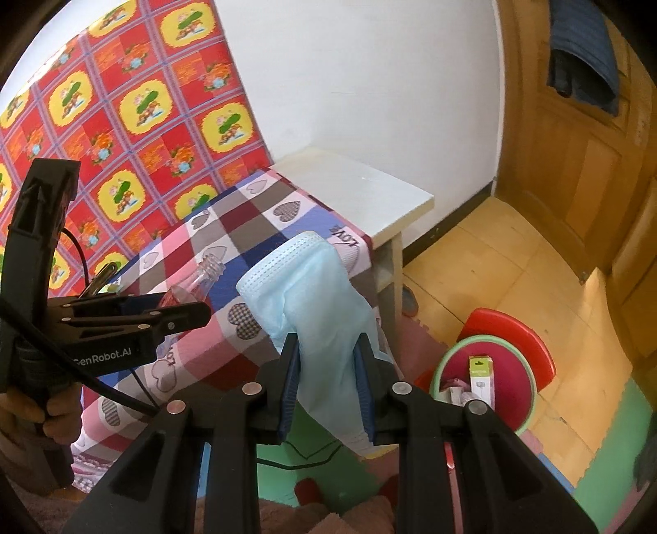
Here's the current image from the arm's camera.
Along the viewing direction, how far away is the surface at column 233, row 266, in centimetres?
36.5 centimetres
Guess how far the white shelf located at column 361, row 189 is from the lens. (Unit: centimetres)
41.8 centimetres
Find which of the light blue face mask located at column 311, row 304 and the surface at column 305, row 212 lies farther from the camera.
the surface at column 305, row 212
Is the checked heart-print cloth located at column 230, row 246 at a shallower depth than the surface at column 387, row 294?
yes
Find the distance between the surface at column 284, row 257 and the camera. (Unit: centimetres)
12.9 centimetres
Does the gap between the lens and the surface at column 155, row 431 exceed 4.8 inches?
no
